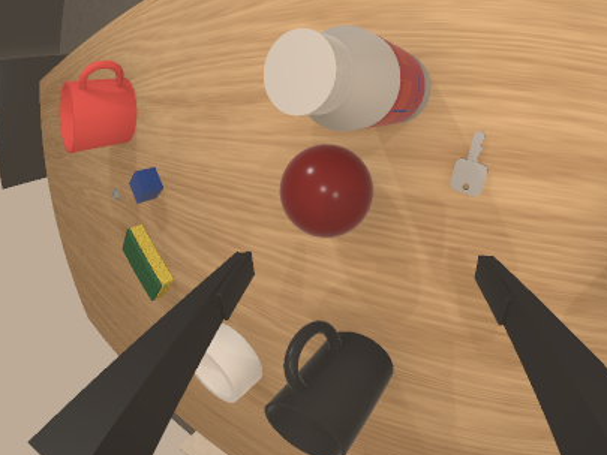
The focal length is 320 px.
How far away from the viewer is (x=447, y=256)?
18.9 cm

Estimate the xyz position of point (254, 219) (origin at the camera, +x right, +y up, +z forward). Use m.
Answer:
(-0.043, 0.007, 0.278)

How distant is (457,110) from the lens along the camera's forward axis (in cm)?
15.5

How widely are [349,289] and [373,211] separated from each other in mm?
70

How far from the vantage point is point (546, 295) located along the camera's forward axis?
0.516ft

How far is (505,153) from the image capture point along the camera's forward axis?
147 mm

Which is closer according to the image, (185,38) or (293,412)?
(293,412)

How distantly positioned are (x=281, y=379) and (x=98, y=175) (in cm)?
46.1

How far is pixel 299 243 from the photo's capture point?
0.26 m

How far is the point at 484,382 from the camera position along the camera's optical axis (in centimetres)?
20.3

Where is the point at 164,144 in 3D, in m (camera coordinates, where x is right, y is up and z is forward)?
(-0.161, 0.088, 0.330)

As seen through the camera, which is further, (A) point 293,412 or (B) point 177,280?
(B) point 177,280

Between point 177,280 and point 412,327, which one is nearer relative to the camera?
point 412,327

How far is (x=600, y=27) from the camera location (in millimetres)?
88

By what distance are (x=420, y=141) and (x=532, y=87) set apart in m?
0.07

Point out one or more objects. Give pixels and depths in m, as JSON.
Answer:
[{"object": "ball", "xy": [325, 190], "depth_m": 0.162}, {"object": "bottle", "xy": [345, 78], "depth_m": 0.094}, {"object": "key", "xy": [471, 169], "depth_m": 0.159}, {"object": "cube", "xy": [146, 184], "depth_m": 0.340}, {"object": "mug", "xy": [328, 391], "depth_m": 0.201}]

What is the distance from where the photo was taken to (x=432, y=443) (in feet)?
0.85

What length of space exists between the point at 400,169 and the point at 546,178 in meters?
0.09
